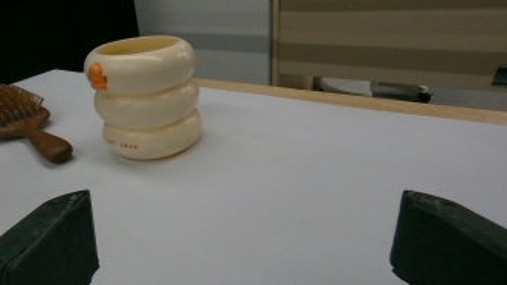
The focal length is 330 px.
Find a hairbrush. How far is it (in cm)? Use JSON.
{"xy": [17, 116], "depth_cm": 39.8}
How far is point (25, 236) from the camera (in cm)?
6.7
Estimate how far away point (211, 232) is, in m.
0.234
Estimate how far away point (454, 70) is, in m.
1.166
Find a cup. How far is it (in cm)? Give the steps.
Position in the image: (144, 95)
Endpoints: (95, 103), (197, 93)
Apparent span = sqrt((197 - 95)^2 + (103 - 93)^2) = 102 px
True span ≈ 9.4 cm
Depth = focal length * true span / apparent span = 330 * 9.4 / 102 = 30.4 cm
